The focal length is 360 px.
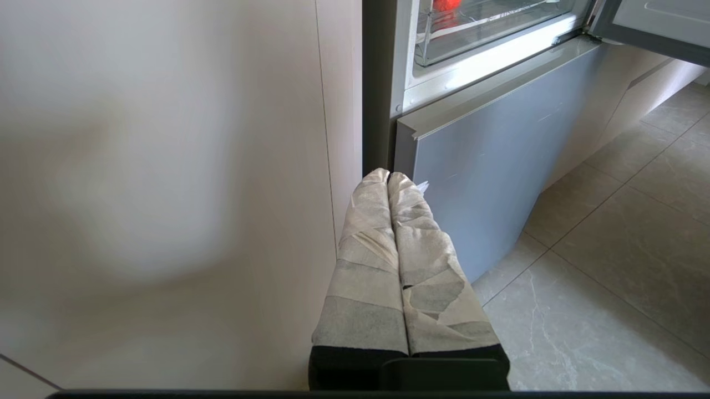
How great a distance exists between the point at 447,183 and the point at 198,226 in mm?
423

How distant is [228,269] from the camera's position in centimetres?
54.9

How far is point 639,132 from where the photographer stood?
183.7cm

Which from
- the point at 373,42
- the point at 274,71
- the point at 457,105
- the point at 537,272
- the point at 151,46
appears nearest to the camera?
the point at 151,46

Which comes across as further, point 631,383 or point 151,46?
point 631,383

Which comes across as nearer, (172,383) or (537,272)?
(172,383)

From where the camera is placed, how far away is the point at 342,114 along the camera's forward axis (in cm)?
51.8

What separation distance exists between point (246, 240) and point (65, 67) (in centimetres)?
30.6

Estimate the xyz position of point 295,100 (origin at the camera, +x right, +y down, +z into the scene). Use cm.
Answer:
(-7.4, -12.7, 45.1)

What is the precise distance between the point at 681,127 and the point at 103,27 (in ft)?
8.063

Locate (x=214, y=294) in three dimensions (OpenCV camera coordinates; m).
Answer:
(-0.219, 0.143, 0.561)

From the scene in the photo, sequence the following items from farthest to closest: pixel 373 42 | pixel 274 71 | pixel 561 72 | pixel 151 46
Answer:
pixel 561 72, pixel 373 42, pixel 274 71, pixel 151 46

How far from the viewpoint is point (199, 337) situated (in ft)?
1.967

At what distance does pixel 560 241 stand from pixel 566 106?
72.5 cm

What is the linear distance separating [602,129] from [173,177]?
5.336 feet

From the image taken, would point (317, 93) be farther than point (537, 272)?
No

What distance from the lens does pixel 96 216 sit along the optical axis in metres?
0.378

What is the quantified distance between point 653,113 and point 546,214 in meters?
1.096

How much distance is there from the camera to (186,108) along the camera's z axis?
0.371 metres

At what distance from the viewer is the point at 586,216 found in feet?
4.788

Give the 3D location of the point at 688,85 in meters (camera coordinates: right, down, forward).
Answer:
(1.970, -0.693, 2.129)

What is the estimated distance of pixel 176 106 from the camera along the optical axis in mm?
363

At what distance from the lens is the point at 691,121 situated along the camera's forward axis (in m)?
1.887
